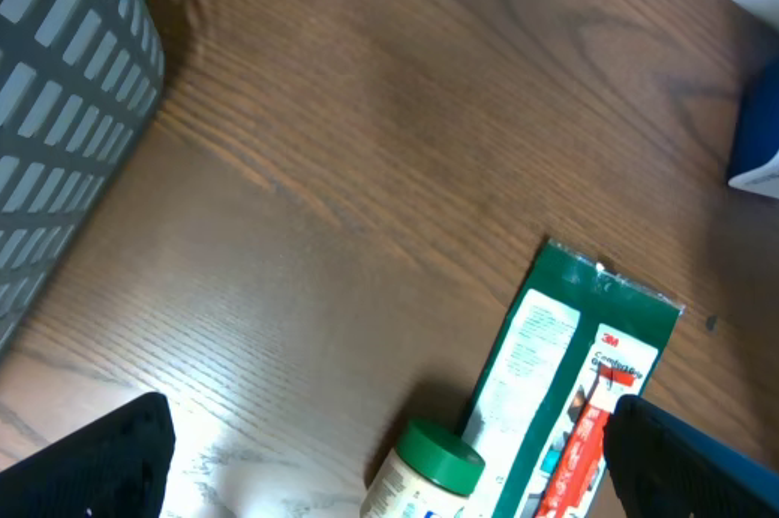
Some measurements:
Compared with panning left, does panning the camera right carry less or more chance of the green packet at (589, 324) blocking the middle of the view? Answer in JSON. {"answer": "more"}
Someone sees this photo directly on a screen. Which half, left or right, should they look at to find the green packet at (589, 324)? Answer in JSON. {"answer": "right"}
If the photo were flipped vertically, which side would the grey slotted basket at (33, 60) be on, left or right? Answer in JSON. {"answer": "left"}
